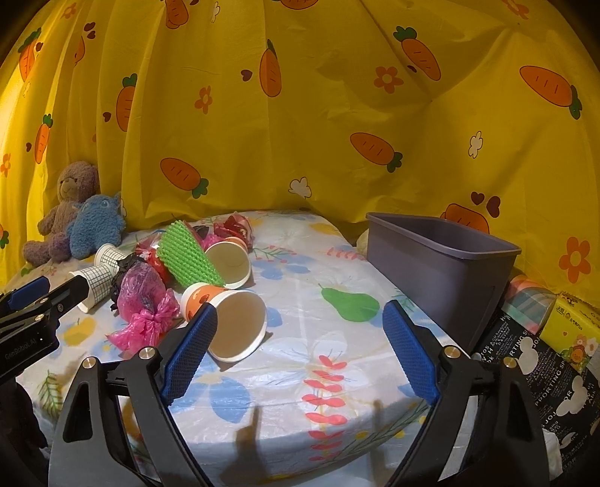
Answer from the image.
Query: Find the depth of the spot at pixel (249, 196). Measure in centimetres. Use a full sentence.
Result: The spot at pixel (249, 196) is at a depth of 60.3 centimetres.
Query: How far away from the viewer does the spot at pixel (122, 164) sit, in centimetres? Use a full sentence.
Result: The spot at pixel (122, 164) sits 46.6 centimetres from the camera.
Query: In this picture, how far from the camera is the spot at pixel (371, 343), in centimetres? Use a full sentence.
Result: The distance from the camera to the spot at pixel (371, 343) is 21.7 centimetres.
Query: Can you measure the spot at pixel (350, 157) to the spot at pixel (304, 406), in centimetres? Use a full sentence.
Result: The segment joining the spot at pixel (350, 157) and the spot at pixel (304, 406) has a length of 61.3 centimetres.
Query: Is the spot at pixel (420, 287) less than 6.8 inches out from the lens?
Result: Nope.
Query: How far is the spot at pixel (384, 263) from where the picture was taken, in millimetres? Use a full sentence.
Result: Seen from the camera, the spot at pixel (384, 263) lies at a depth of 346 millimetres.
